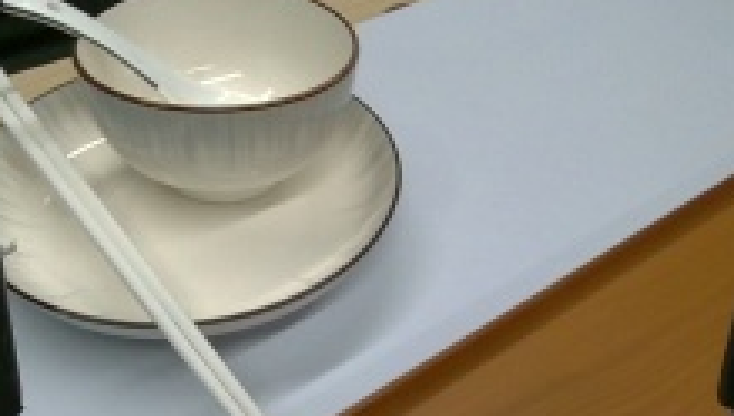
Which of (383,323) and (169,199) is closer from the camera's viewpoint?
(383,323)

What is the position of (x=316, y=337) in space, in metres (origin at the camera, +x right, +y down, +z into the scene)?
(-0.019, 0.049, 0.273)

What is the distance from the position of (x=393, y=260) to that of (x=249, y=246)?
61 millimetres

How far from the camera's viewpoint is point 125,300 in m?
0.274

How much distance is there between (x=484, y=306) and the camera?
0.960ft

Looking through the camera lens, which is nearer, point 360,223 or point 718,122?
point 360,223

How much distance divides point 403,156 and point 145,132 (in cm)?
13.9

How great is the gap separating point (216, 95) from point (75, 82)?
0.247 ft

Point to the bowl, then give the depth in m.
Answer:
(219, 68), 0.339 m

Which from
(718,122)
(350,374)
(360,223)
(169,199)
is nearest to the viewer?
(350,374)

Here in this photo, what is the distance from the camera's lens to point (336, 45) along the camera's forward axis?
12.36 inches

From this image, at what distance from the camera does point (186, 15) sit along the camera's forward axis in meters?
0.337

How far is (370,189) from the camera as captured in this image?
12.16 inches

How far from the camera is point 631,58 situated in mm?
458

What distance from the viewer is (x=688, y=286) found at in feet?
1.008

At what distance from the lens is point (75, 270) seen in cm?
28.3

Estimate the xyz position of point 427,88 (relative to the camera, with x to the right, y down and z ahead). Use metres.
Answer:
(0.032, -0.065, 0.412)

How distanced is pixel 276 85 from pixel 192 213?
7.0 cm
